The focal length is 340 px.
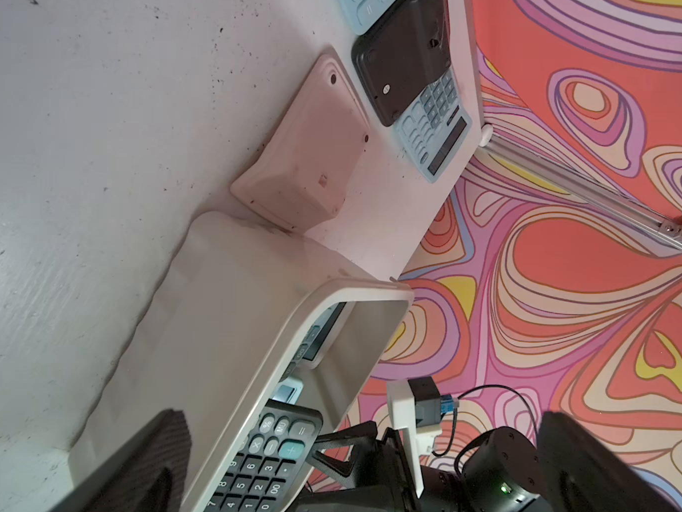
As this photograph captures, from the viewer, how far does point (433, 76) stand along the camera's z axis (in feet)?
1.270

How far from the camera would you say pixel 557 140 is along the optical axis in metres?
0.624

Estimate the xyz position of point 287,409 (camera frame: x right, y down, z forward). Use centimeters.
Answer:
(-4.6, 12.7, 31.3)

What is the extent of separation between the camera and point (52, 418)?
0.968 ft

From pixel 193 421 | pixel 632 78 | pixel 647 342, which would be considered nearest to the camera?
pixel 193 421

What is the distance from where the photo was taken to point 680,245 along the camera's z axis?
0.591 metres

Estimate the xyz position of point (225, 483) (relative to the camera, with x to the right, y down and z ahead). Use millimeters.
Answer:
(-98, 185, 316)

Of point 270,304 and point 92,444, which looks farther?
point 92,444

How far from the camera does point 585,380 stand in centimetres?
64.4

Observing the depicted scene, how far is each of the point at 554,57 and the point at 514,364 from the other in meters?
0.566

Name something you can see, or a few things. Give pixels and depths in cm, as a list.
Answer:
- pale face-down calculator (309,154): 30.2 cm

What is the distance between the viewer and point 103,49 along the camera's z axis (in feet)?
0.625

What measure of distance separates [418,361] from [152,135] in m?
0.721

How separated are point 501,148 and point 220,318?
764mm

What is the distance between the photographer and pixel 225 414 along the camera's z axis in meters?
0.218

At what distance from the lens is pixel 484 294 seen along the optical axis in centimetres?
75.5

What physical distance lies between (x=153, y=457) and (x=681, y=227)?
2.851 ft

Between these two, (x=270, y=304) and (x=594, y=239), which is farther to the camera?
(x=594, y=239)
